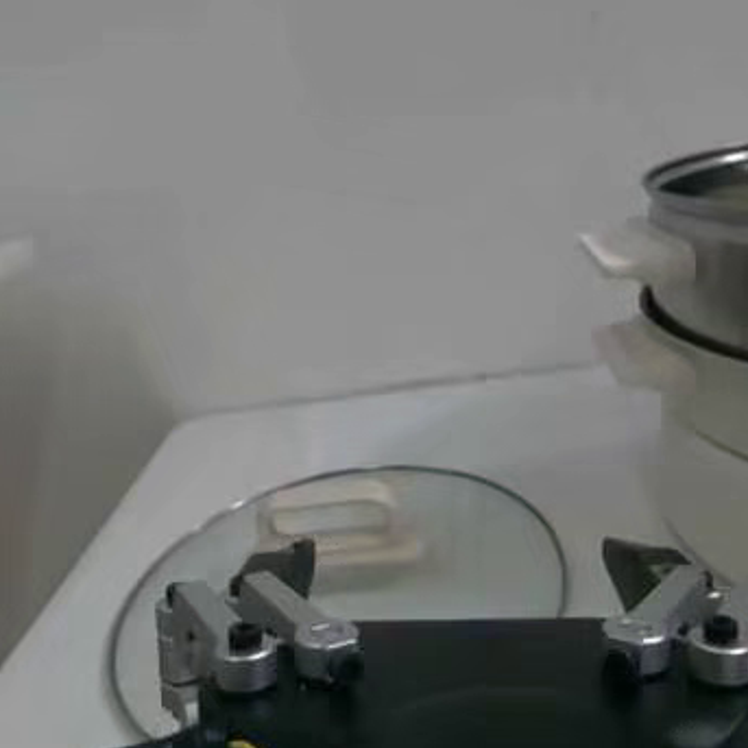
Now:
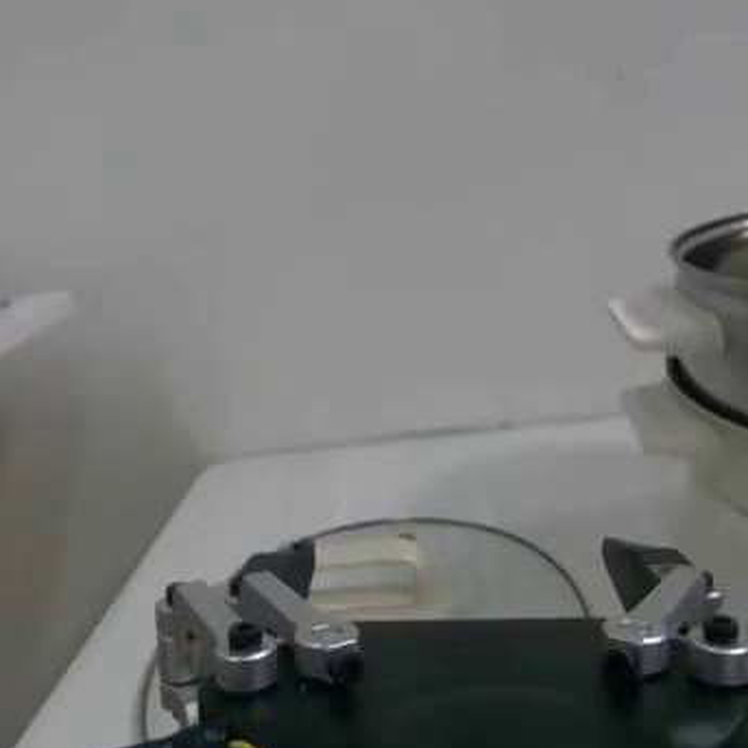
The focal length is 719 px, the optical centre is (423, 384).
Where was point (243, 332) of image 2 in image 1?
[211, 283]
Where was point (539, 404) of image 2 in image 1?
[514, 354]
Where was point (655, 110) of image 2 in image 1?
[629, 49]
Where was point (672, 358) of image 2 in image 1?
[645, 290]
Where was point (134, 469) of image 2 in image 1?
[103, 426]
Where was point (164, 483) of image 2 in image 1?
[135, 439]
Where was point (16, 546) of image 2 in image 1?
out of view
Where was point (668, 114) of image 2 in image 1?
[643, 54]
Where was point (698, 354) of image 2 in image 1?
[671, 282]
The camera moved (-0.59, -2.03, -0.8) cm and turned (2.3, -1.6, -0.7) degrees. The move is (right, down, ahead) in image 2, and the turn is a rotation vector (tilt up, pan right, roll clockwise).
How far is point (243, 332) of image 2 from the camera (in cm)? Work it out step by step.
In image 1: (211, 283)
Lens distortion: small
Without the rotation = (211, 283) rotated by (-2.3, 1.6, 0.7) degrees = (235, 311)
Shift in y = 311 - 332 = -21 px
Pixels from centre = 311 - 384 = -73 px
Depth = (focal length * move down - pixels from centre * move ahead) / shift = (719 * (-2.03) - (-73) * (-0.8)) / (-21) = (-1459.57 - 58.4) / (-21) = -1517.97 / (-21) = 72.3 cm
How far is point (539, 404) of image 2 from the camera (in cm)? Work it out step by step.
In image 1: (514, 354)
Lens distortion: small
Without the rotation = (514, 354) rotated by (-2.3, 1.6, 0.7) degrees = (535, 384)
Shift in y = 384 - 404 = -20 px
Pixels from centre = 384 - 384 = 0 px
Depth = (focal length * move down - pixels from centre * move ahead) / shift = (719 * (-2.03) - 0 * (-0.8)) / (-20) = (-1459.57 - 0) / (-20) = -1459.57 / (-20) = 73.0 cm
